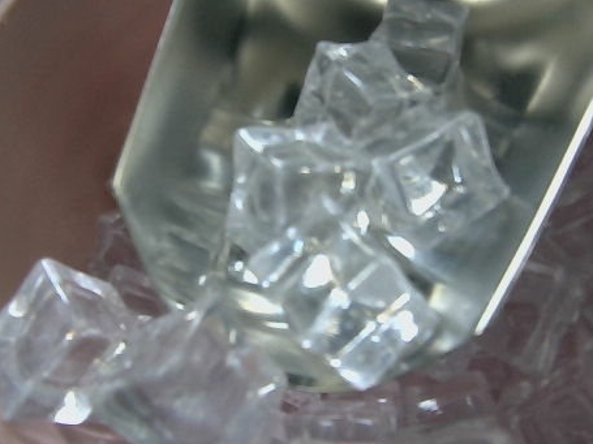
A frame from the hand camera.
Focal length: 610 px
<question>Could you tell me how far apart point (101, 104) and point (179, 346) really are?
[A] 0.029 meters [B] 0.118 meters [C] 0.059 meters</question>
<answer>[B] 0.118 meters</answer>
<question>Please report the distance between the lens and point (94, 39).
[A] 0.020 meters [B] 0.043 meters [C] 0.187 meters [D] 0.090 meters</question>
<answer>[C] 0.187 meters</answer>
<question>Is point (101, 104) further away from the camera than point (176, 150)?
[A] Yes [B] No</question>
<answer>[A] Yes</answer>
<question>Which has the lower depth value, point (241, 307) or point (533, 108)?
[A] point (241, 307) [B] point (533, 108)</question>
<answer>[A] point (241, 307)</answer>
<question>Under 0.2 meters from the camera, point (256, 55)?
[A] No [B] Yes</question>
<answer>[B] Yes</answer>
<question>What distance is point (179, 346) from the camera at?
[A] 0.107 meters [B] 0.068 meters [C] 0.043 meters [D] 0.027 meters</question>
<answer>[A] 0.107 meters</answer>
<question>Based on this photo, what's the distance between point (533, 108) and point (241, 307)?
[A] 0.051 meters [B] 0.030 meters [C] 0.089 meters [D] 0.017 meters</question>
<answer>[C] 0.089 meters</answer>
